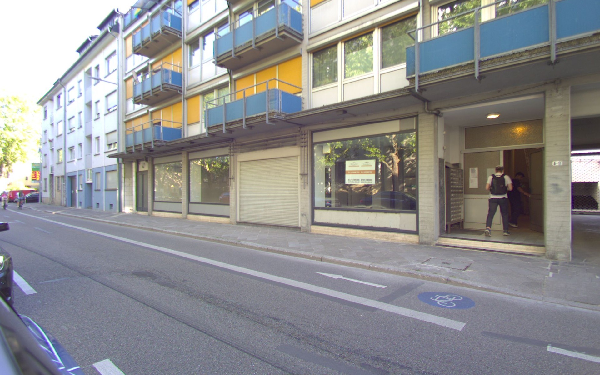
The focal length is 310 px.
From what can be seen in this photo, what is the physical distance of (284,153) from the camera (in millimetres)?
11307

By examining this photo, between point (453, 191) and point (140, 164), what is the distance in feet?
59.2

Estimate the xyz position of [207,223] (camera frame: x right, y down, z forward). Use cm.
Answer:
(-403, 163, 1424)

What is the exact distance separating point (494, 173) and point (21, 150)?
102m

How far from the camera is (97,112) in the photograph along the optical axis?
25.3 metres

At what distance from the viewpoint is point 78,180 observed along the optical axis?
28.6 metres

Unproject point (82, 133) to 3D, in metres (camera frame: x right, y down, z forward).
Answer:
(-18.90, -4.58, 27.73)

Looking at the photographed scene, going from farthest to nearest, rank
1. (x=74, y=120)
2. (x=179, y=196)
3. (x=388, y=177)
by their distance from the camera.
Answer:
1. (x=74, y=120)
2. (x=179, y=196)
3. (x=388, y=177)

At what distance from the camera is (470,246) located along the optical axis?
7.45m

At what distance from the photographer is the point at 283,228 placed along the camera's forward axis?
37.0 feet

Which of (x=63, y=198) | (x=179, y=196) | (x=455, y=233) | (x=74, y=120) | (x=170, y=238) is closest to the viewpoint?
(x=455, y=233)

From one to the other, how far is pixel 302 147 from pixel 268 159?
1787 millimetres

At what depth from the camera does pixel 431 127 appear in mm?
7800

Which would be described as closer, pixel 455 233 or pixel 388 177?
pixel 455 233

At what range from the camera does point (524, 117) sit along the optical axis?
854 centimetres

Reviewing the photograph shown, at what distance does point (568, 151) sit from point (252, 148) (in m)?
9.49

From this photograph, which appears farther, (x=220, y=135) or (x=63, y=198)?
(x=63, y=198)

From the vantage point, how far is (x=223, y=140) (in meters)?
13.5

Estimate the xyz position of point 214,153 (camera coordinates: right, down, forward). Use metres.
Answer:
(-3.66, -1.45, 14.17)

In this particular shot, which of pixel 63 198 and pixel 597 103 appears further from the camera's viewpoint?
pixel 63 198

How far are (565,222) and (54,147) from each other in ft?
142

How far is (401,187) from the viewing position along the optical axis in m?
16.3

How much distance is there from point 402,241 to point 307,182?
3.56 meters
